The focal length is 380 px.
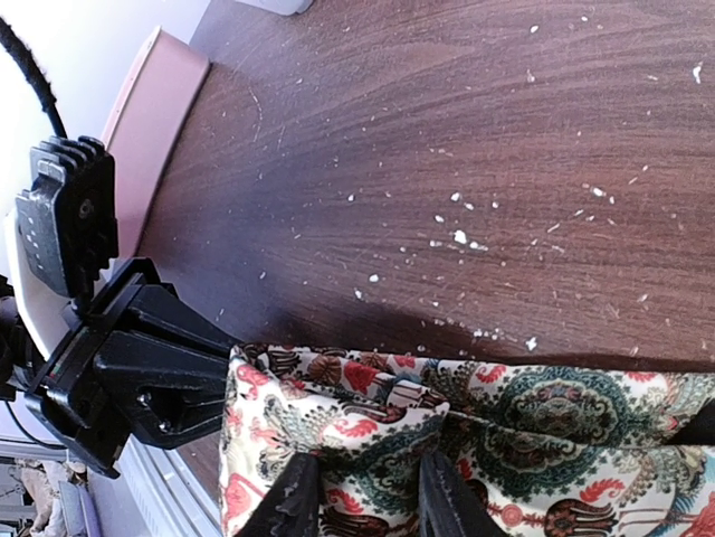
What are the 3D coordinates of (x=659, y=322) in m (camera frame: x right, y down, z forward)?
(0.079, 0.015, 0.079)

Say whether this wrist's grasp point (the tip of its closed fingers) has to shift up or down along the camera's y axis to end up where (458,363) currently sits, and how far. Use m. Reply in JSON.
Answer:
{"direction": "up", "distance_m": 0.025}

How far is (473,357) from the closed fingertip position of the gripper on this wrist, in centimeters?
4.9

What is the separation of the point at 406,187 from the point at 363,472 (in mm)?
107

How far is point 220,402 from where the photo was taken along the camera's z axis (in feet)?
0.510

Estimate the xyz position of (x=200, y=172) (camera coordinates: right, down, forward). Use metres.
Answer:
(-0.149, -0.086, 0.322)

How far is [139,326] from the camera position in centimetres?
14.5

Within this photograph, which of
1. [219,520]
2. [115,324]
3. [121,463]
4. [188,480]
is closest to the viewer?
[115,324]

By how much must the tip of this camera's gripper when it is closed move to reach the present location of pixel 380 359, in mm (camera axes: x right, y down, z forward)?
(4, -23, 34)

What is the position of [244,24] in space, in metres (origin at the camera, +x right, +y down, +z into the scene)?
(-0.138, -0.282, 0.366)

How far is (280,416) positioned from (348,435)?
20 mm

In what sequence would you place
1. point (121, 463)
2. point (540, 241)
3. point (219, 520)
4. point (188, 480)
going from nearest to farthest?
point (540, 241)
point (219, 520)
point (188, 480)
point (121, 463)

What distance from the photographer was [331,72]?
20.8 centimetres

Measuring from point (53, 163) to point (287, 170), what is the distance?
14.0cm

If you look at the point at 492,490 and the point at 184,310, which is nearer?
the point at 492,490

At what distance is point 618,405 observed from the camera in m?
0.073

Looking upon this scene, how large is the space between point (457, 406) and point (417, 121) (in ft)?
0.373

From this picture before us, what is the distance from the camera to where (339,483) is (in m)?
0.083

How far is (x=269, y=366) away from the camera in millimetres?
105

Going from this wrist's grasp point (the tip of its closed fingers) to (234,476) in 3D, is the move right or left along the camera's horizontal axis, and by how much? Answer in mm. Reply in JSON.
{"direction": "left", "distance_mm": 40}

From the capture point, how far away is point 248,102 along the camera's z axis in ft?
0.927

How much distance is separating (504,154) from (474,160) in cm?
1.2

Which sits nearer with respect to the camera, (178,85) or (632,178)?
(632,178)

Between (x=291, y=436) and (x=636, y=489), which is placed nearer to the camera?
(x=636, y=489)

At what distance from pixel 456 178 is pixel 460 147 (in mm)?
13

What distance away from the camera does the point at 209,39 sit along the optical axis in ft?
1.544

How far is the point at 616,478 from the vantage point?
0.065 metres
